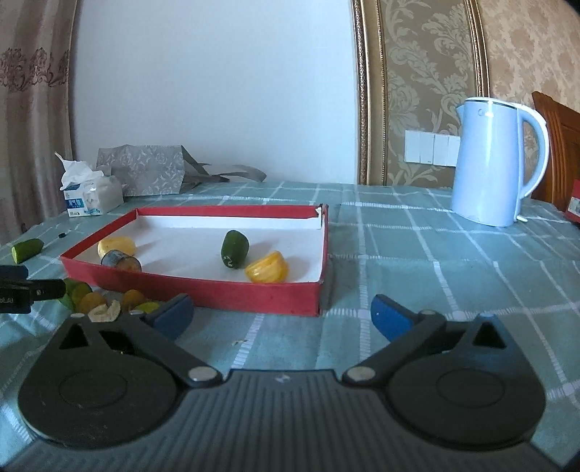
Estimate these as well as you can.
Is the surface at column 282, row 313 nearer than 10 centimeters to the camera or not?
no
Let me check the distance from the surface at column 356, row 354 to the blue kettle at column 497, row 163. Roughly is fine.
About 43 centimeters apart.
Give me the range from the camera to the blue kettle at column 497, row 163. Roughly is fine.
Estimated at 36 centimeters.
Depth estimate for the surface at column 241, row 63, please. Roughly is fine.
Roughly 74 centimeters.
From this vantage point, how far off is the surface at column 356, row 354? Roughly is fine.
About 18 centimeters from the camera.
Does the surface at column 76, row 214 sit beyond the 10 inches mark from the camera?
yes
